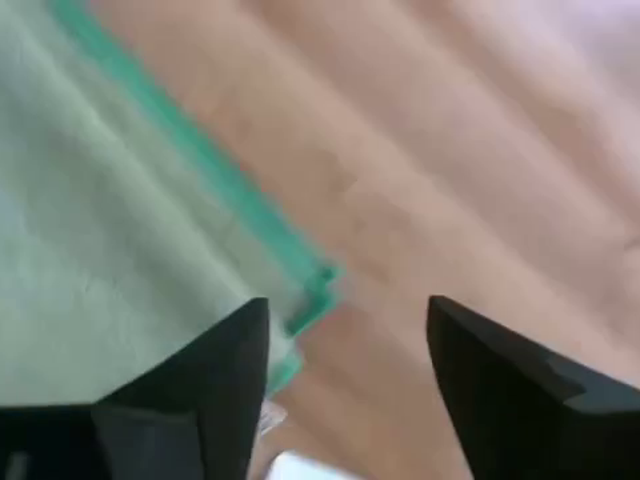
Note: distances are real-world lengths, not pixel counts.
Calculate the distance from pixel <498, 248> to pixel <62, 264>. Use a full sentence.

The vector from pixel <498, 248> to pixel <62, 264> has a length of 0.167 m.

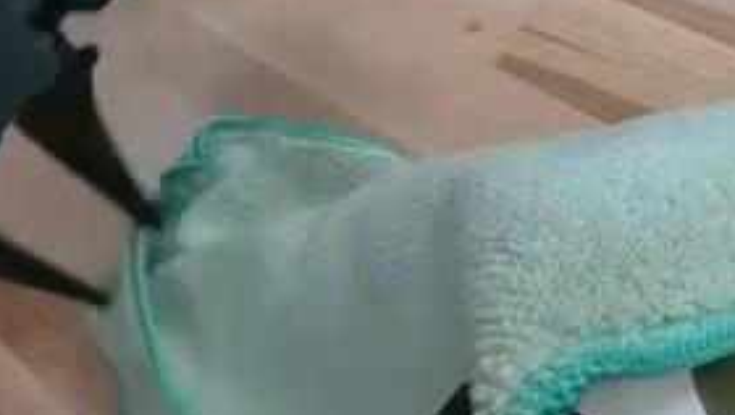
Calculate the distance from pixel <416, 153> to pixel <261, 148>. Use a full sentence.

The vector from pixel <416, 153> to pixel <261, 148> has a length of 0.068 m.

